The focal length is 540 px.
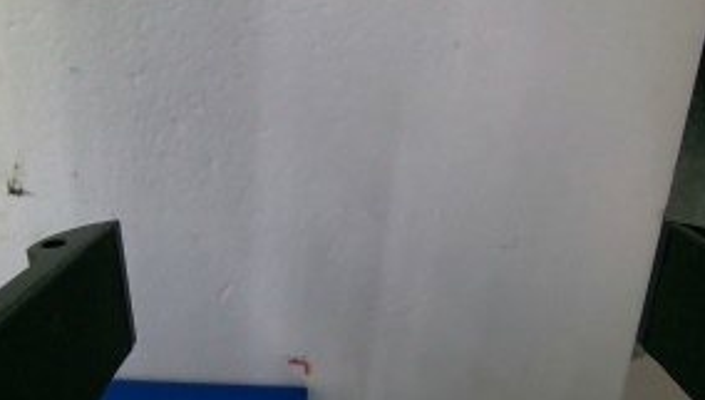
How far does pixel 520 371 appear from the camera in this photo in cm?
23.4

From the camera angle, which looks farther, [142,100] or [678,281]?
[142,100]

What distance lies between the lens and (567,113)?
0.671 feet

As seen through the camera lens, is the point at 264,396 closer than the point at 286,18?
No

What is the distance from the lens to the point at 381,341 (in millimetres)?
229

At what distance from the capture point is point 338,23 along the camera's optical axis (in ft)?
0.638

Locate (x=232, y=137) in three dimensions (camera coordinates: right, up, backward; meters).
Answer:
(-0.046, 0.023, -0.204)

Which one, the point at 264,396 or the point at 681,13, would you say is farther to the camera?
the point at 264,396

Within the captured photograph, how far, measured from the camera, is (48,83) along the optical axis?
0.197 m

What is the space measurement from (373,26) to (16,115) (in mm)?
137

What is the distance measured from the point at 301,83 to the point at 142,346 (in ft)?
0.430

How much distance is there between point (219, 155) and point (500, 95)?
0.107 metres

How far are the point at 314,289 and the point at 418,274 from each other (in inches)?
1.71

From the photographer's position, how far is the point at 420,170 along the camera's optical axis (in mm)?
209

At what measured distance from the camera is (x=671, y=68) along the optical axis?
0.660ft

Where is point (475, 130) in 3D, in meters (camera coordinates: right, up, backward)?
(0.046, 0.026, -0.206)

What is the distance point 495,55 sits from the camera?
19.9cm

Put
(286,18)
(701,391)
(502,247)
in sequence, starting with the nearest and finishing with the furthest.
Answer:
(701,391)
(286,18)
(502,247)

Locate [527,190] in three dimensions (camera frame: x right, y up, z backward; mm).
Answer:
(68, 4, -212)

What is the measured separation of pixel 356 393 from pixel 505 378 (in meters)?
0.066

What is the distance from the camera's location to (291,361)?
0.231 meters

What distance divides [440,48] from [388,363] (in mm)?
131

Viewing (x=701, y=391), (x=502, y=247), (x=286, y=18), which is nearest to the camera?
(x=701, y=391)
